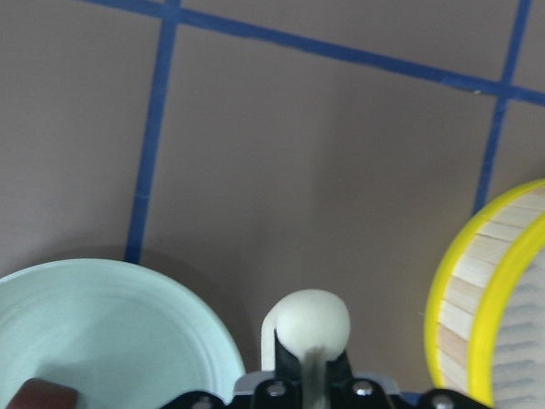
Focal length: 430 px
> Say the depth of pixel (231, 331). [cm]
Close to 29 centimetres.
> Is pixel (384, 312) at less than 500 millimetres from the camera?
yes
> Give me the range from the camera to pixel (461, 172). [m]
Roughly 0.31 metres from the viewpoint.
